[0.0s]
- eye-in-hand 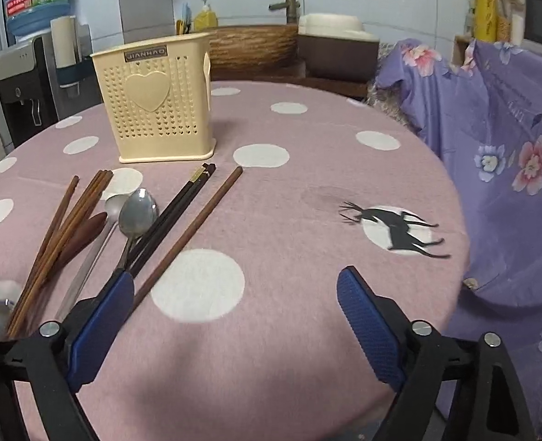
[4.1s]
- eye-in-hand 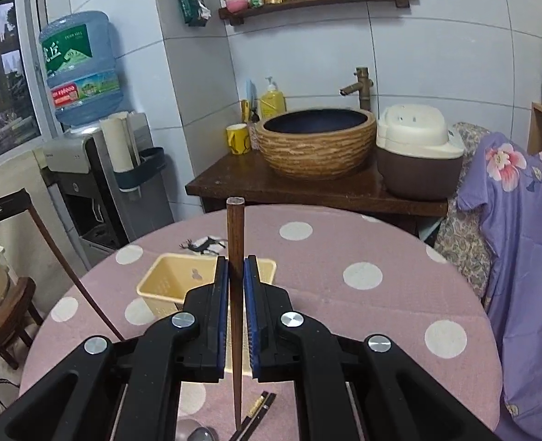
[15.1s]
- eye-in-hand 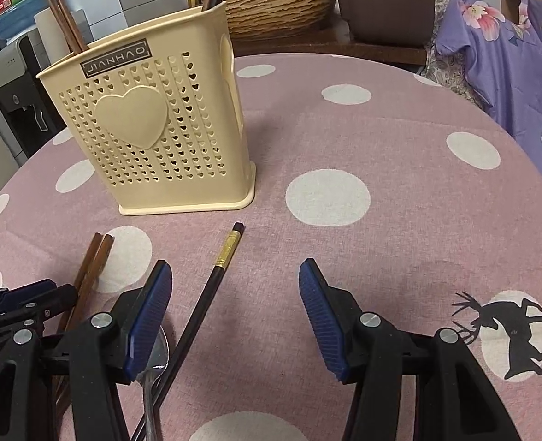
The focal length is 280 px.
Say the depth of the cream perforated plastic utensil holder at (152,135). Approx. 18.0 cm
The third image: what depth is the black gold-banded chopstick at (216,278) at Approx. 19.0 cm
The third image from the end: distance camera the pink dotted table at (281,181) Approx. 31.2 cm
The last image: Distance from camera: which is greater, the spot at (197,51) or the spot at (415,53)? The spot at (415,53)
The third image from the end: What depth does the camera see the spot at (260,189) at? Approx. 29.9 cm
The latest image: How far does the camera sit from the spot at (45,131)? Approx. 66.9 cm
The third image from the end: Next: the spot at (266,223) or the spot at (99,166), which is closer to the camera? The spot at (266,223)
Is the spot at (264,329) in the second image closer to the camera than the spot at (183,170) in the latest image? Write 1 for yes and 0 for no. 1
